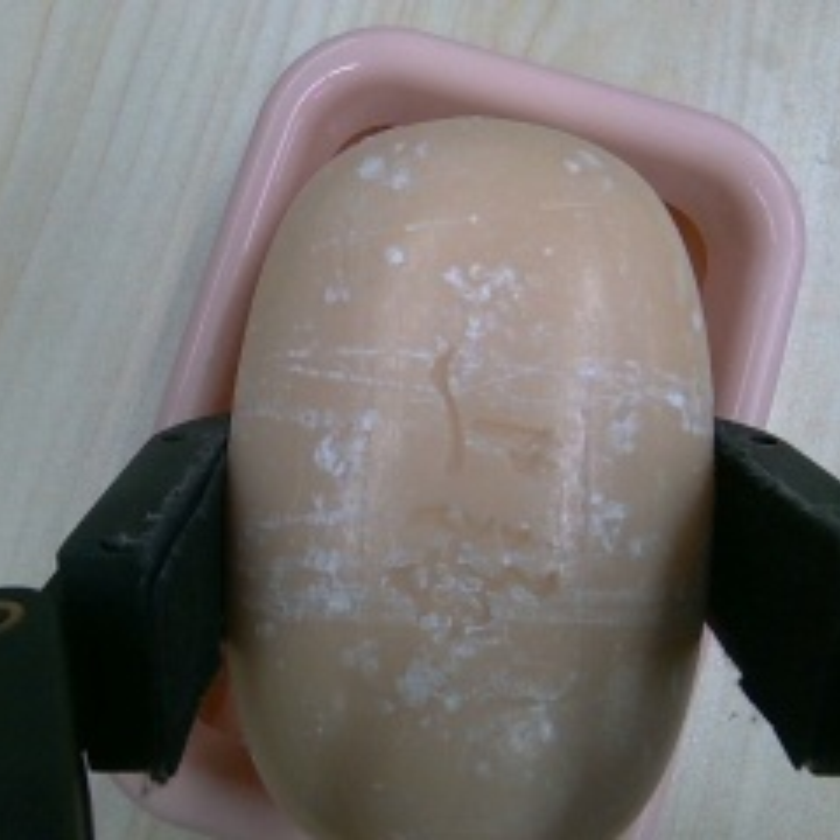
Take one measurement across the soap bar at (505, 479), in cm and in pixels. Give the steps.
True span ≈ 5.2 cm
Opposite edges: (229, 479), (708, 479)
Span in the image = 708 − 229 = 479 px
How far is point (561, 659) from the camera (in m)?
0.073
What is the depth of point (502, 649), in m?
0.072
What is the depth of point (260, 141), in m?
0.113
